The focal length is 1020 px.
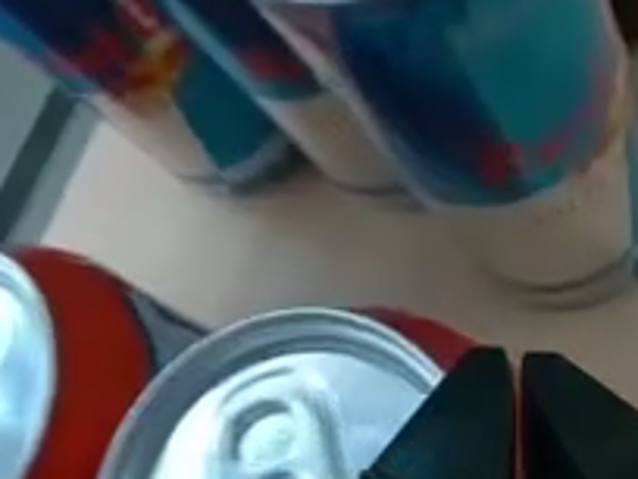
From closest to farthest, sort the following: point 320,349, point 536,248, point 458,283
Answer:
point 320,349
point 536,248
point 458,283

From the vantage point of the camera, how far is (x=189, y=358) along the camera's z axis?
5.54 inches

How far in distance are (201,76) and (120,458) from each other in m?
0.130

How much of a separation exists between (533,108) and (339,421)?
0.066 meters

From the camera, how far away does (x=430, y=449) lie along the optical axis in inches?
3.11

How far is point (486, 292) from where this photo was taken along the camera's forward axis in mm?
256

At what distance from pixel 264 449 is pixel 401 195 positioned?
0.143 m

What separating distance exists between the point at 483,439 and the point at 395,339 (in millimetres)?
51

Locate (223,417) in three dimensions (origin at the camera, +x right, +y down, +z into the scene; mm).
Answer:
(-12, 23, 135)

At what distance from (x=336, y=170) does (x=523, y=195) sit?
0.075m

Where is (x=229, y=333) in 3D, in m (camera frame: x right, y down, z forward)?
(-0.012, 0.013, 0.141)

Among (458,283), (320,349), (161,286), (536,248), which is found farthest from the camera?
(161,286)

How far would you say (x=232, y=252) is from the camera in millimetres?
294

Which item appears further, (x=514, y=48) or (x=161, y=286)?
(x=161, y=286)

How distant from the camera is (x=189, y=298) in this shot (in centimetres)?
29.5

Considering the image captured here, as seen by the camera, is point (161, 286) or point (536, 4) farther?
point (161, 286)

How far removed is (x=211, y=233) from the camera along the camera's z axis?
0.985 ft

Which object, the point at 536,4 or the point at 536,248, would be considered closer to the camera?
the point at 536,4

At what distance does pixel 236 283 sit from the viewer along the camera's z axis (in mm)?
290

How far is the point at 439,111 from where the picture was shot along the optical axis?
161 mm

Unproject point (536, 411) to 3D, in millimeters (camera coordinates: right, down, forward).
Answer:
(19, 15, 88)

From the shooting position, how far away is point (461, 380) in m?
0.095

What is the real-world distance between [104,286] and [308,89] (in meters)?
0.071
